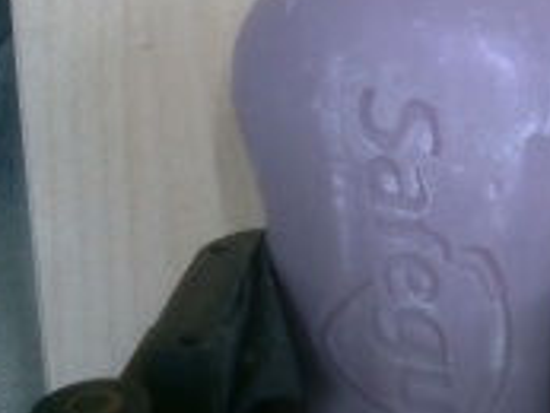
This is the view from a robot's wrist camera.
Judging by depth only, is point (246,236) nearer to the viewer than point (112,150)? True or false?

true

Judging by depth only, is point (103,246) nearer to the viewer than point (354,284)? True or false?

false

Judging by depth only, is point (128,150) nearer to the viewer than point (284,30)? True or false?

false

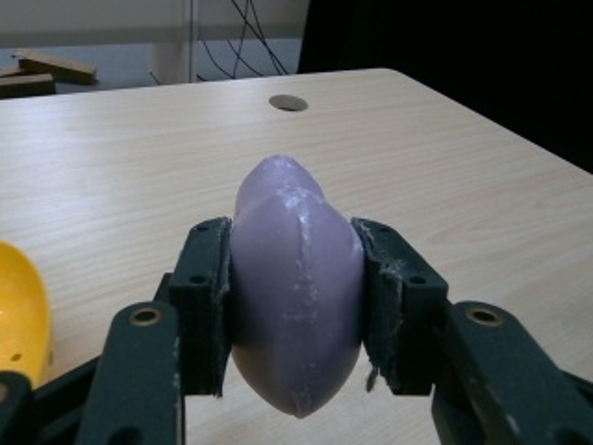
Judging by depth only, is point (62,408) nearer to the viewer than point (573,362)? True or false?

true

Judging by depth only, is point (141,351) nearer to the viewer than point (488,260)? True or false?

true

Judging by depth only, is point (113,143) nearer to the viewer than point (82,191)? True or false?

false

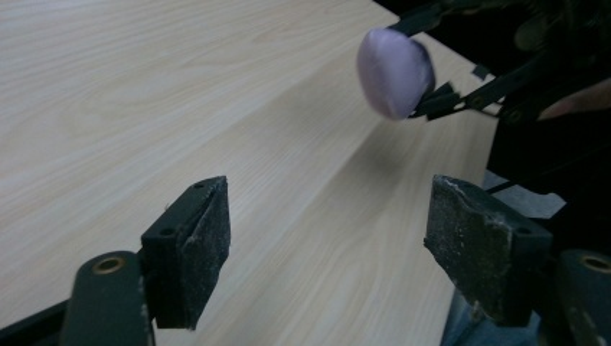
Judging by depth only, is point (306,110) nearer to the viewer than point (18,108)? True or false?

false

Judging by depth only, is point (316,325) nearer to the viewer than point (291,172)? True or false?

true

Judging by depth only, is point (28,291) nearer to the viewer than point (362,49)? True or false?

true

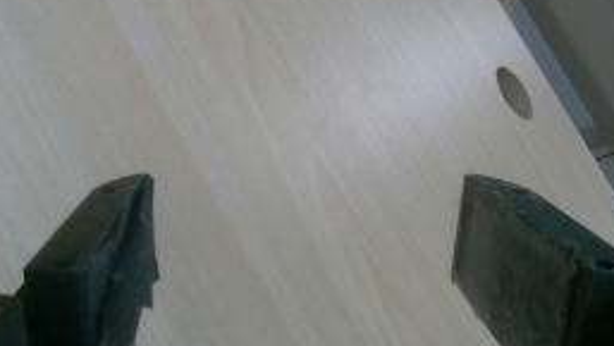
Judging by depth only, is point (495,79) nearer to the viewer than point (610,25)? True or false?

true

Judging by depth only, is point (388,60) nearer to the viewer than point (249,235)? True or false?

false

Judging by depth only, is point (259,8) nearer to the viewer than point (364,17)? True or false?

true

